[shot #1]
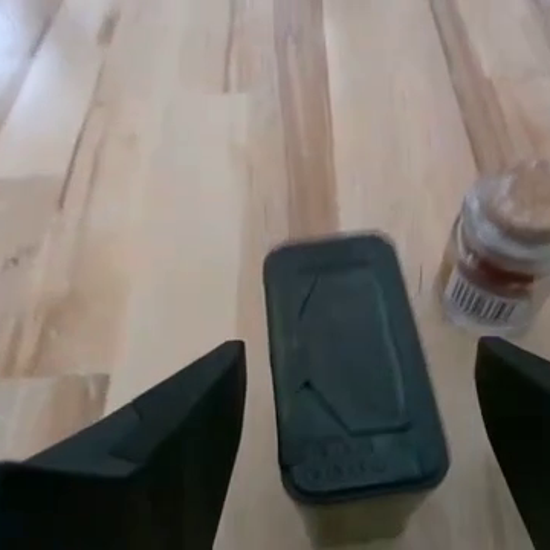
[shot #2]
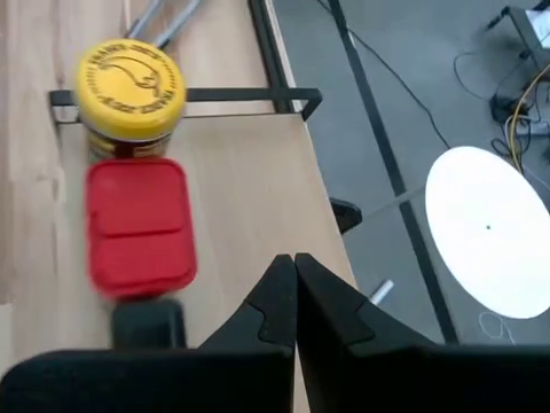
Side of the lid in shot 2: left.
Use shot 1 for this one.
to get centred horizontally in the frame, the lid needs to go left.
